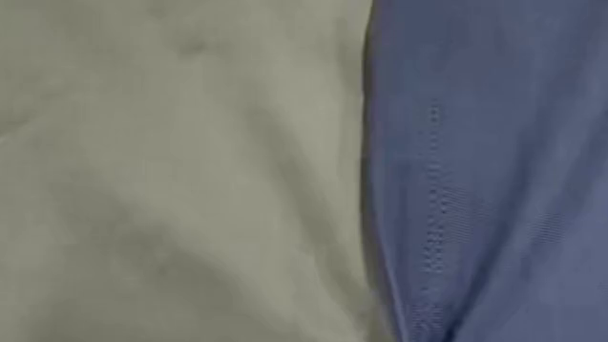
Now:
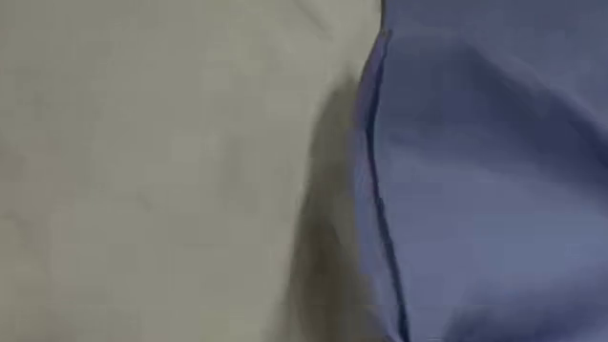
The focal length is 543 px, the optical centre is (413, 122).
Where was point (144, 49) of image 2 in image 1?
out of view
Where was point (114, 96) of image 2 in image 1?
out of view
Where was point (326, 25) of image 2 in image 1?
out of view
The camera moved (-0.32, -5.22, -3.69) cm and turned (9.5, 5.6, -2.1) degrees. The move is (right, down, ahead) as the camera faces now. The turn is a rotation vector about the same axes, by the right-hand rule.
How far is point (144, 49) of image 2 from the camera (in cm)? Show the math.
Same point in image 1: out of view, so can't triangulate
Estimated depth ~ 20.9 cm
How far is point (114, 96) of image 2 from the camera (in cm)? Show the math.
Same point in image 1: out of view, so can't triangulate
Estimated depth ~ 19.4 cm
